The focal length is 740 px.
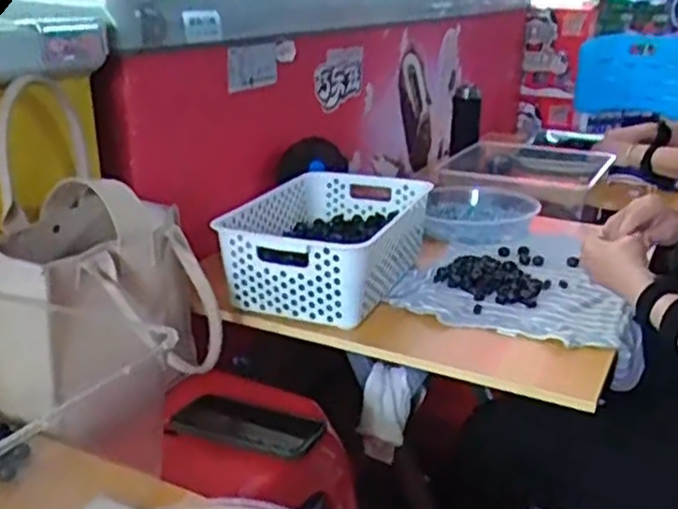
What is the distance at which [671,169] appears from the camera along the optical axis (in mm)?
1144

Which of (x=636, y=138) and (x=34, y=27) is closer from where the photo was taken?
(x=34, y=27)

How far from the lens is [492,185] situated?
46.91 inches

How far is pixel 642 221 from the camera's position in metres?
0.834

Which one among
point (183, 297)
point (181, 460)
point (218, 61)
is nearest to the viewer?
point (181, 460)

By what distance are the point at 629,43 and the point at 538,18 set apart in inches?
19.74

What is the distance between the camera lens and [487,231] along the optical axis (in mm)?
1063

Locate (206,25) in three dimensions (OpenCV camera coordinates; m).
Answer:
(-0.185, -0.319, 1.038)

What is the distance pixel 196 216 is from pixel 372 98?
433 mm

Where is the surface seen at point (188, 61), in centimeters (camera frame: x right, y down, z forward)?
(-21.7, -27.8, 107.4)

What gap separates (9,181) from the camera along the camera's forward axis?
80.9 centimetres

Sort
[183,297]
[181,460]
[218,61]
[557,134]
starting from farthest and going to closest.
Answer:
[557,134], [218,61], [183,297], [181,460]

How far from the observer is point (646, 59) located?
3.907 feet

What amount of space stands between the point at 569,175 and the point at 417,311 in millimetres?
546

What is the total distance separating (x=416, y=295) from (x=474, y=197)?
0.325 m

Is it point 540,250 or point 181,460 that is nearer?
point 181,460

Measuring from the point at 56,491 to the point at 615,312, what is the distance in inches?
24.82

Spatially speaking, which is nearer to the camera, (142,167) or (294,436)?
(294,436)

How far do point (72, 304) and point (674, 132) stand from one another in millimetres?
899

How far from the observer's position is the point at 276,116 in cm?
119.1

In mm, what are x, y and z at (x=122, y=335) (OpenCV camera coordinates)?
(-225, 84, 779)

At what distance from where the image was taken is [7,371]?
788 mm

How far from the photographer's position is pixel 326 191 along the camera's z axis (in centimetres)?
110.3
